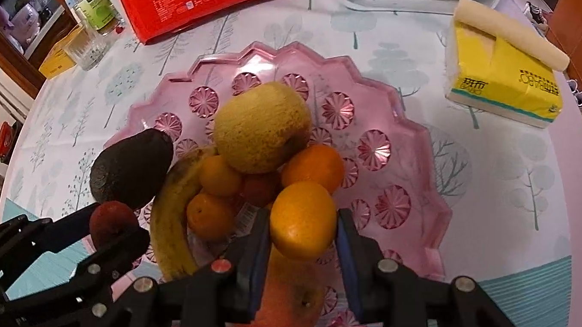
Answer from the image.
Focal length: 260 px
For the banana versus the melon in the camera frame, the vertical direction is down.
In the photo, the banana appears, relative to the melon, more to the left.
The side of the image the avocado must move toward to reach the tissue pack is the right.
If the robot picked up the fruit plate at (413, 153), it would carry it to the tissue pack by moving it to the right in the frame.
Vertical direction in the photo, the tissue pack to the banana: down.
